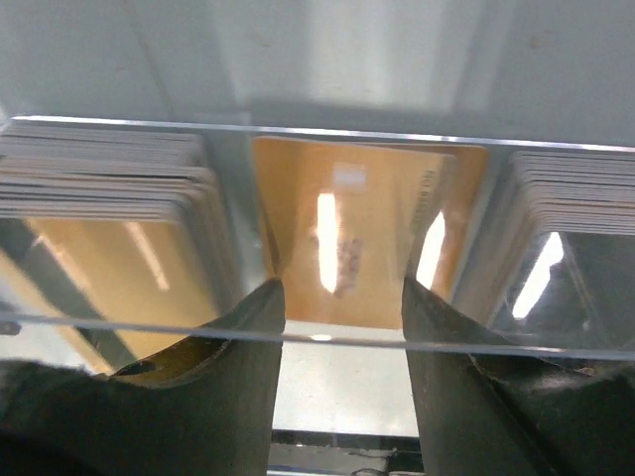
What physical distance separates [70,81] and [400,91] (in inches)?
3.28

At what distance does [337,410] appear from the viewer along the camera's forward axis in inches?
10.15

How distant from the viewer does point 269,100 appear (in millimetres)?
110

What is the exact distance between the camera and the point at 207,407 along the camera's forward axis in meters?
0.067

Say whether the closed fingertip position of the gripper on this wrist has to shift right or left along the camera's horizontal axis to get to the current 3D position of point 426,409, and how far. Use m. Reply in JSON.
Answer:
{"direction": "right", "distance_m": 0.018}

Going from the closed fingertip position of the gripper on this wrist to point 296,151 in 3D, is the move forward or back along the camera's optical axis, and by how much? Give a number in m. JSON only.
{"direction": "back", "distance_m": 0.032}

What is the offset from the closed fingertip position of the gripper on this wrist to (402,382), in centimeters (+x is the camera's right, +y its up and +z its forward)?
(3.6, -5.8, 7.3)

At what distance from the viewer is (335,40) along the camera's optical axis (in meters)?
0.097

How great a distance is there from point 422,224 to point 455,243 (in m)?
0.014

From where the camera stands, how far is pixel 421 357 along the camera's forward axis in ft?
0.362

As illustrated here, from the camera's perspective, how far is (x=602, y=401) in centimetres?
3.8

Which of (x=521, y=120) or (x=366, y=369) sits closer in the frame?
(x=521, y=120)

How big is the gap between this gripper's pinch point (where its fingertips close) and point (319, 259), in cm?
1.4

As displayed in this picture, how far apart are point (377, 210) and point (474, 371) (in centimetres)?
6.4

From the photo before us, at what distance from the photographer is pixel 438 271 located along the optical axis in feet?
0.461

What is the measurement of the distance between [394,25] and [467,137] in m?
0.036

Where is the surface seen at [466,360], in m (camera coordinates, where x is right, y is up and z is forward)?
(0.028, -0.023, 0.077)

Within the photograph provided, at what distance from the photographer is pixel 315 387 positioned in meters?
0.236

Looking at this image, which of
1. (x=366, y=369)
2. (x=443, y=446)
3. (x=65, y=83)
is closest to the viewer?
(x=443, y=446)

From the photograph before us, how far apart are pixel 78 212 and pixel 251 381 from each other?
2.08 inches

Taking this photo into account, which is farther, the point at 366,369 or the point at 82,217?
the point at 366,369

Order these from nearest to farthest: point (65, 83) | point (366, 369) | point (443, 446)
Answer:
point (443, 446) → point (65, 83) → point (366, 369)

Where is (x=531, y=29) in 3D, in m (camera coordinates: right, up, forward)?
(0.047, 0.046, 0.090)

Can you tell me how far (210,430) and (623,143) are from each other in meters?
0.119

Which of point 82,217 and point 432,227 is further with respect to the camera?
point 432,227

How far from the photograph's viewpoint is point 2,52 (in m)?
0.108

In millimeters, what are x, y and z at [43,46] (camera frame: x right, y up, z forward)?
(-65, 46, 106)
